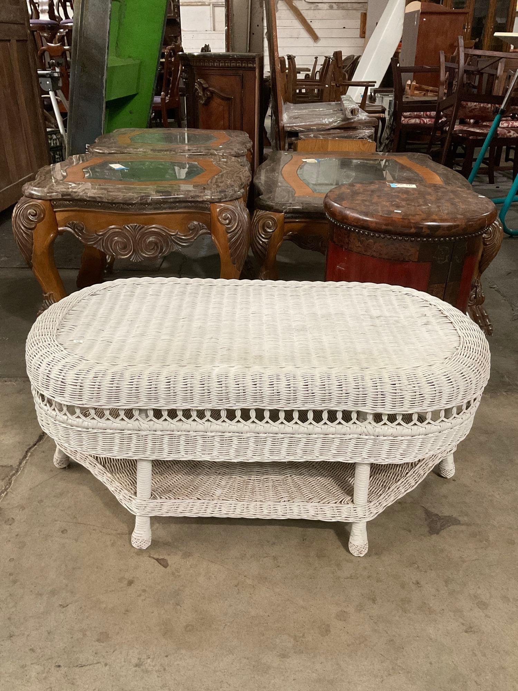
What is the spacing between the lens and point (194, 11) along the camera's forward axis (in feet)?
29.9

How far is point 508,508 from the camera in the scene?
146cm

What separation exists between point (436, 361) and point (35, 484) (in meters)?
1.13

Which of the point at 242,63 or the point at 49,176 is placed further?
the point at 242,63

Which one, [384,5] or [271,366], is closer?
[271,366]

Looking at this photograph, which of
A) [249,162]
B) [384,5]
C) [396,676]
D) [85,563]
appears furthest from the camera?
[384,5]

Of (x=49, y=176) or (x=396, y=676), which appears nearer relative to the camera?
(x=396, y=676)

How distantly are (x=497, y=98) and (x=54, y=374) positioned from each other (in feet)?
13.3

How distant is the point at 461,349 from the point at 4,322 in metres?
2.01

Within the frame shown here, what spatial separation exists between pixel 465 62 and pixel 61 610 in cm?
480

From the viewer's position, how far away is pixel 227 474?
4.43 ft

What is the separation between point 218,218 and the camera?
1.92 m

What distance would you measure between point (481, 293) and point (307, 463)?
1.26 m

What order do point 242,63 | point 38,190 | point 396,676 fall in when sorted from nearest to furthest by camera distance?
point 396,676 < point 38,190 < point 242,63

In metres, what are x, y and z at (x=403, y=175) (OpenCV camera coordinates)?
(0.64, -0.75, 2.39)

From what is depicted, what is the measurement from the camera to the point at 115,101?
12.6 feet

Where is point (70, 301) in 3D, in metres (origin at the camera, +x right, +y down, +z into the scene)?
(-0.48, -0.11, 1.40)

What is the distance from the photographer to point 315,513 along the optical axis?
1270 mm

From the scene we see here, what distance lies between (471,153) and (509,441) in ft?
12.1

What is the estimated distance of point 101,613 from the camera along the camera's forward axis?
1.17m

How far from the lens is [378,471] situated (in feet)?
4.50

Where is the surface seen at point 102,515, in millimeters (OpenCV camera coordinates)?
(-411, 445, 1430)

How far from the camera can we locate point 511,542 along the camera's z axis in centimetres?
136
